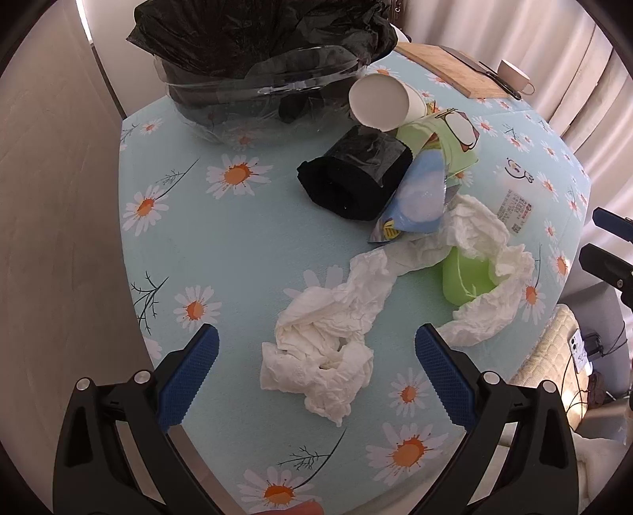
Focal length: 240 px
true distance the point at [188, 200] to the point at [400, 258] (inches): 7.9
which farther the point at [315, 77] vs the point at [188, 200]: point at [188, 200]
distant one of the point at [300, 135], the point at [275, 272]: point at [300, 135]
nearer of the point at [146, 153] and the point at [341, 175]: point at [341, 175]
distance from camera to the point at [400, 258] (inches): 7.3
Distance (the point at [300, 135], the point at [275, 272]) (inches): 6.2
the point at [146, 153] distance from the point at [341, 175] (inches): 10.1
